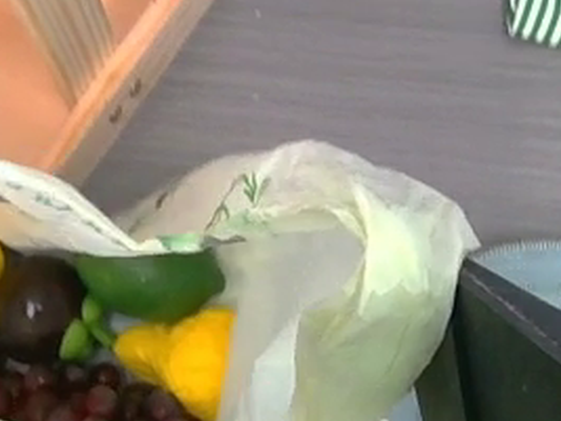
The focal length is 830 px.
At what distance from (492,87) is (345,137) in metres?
0.103

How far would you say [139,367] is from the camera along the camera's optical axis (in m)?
0.443

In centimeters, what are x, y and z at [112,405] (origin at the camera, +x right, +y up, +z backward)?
(-8.7, -10.0, -42.1)

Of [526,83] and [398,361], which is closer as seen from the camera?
[398,361]

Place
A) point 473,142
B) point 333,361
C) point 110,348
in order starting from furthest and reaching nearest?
point 473,142, point 110,348, point 333,361

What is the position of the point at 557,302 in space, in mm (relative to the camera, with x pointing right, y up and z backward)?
(163, -54, -513)

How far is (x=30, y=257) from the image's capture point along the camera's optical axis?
0.444 meters

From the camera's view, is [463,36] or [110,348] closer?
[110,348]

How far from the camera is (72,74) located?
1.575 ft

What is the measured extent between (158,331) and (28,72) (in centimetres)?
23.1

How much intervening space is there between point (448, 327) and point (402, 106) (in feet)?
1.433

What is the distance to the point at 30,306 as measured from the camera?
1.407ft

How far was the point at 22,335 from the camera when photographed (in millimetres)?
429

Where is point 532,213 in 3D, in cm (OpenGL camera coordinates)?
(15.7, -0.1, -53.8)

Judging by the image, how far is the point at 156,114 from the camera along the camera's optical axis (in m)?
0.558

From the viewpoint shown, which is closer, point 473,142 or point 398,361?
point 398,361

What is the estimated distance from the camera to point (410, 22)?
573 mm

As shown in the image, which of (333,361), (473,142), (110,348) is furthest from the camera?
(473,142)

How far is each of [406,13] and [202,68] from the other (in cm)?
14.6

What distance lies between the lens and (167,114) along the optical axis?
558 mm

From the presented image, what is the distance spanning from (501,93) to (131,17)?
0.258 meters

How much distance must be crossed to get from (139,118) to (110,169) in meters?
0.041

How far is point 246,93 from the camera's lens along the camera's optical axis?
0.562 metres
